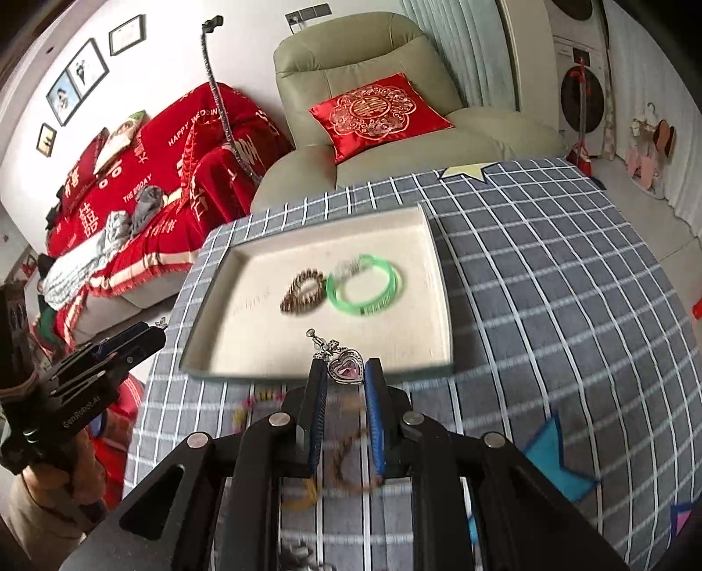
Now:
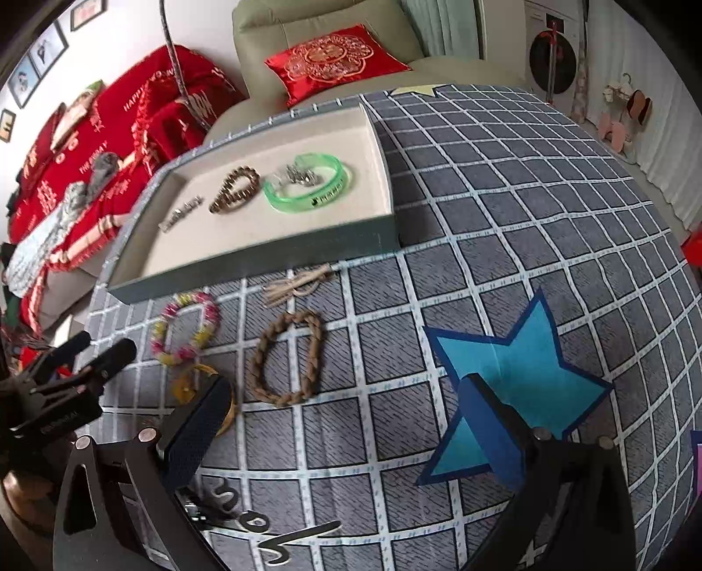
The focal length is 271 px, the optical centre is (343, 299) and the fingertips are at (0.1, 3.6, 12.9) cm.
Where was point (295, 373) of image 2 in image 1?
[366, 473]
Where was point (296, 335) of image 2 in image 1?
[368, 444]
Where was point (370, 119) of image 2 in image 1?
[426, 219]
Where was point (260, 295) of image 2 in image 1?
[336, 407]
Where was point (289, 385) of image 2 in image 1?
[361, 481]
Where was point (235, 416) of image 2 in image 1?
[315, 498]
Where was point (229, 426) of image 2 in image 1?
[311, 505]
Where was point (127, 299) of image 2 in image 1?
[199, 378]
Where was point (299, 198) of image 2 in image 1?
[359, 305]
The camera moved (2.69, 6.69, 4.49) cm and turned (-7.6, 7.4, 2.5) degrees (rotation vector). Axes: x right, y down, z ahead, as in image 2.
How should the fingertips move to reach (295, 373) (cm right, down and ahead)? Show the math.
Match in image 1: (366, 473)
Lens distortion: too large to triangulate
Depth by eye: about 15.4 cm
Right of the camera: about -2.8 cm
Down from the camera: about 4.4 cm
From the fingertips = (right, down, depth) - fingertips = (-2.8, 4.4, 15.4) - (0.1, 3.6, 12.9) = (-2.9, 0.8, 2.5) cm
Between the fingers? no
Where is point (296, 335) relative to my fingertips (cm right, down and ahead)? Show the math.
Match in image 1: (368, 444)
Lens distortion: too large to triangulate
Depth by eye: about 16.7 cm
Right of the camera = (x - centre x) * depth / focal length = (296 - 343) * 16.7 / 271 = -2.9 cm
Down from the camera = (y - centre y) * depth / focal length = (335 - 299) * 16.7 / 271 = 2.2 cm
From the fingertips = (right, down, depth) - fingertips = (-2.9, 2.2, 16.7) - (0.1, 3.6, 12.9) = (-3.0, -1.4, 3.8) cm
Between the fingers? no
